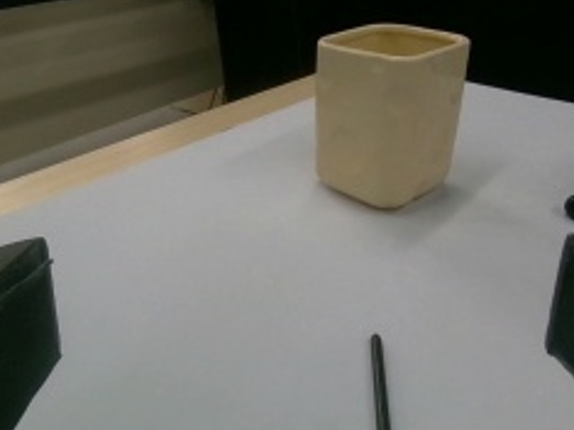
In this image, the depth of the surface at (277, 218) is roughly 37 cm.
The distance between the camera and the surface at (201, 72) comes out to 181 cm.
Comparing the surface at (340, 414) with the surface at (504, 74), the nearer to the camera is the surface at (340, 414).
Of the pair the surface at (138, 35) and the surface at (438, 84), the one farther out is the surface at (138, 35).
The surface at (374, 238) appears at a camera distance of 35 cm.
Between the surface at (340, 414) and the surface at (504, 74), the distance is 98 cm.
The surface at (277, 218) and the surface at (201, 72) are 155 cm apart.
